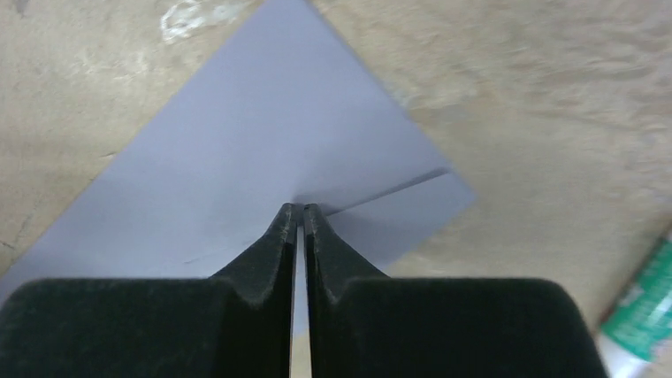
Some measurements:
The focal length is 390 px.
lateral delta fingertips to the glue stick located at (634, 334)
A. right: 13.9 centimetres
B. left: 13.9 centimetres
A
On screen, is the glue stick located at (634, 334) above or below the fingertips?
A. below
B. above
A
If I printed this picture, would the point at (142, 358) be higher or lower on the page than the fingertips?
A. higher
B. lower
B
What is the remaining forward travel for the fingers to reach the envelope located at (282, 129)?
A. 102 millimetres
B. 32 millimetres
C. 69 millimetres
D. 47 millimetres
B
